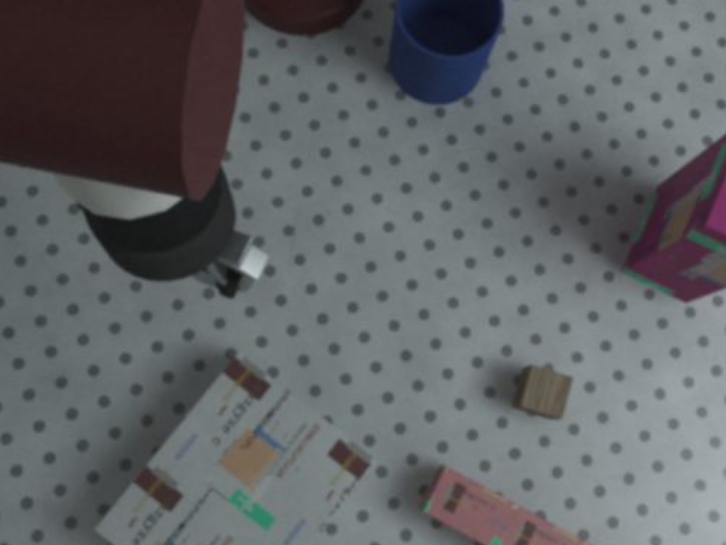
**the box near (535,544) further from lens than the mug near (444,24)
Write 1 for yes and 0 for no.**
0

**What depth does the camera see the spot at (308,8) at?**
724 millimeters

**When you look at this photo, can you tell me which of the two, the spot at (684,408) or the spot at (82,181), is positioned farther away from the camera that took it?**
the spot at (684,408)

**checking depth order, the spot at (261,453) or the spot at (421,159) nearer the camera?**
the spot at (261,453)

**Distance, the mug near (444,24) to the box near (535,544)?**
467 millimeters

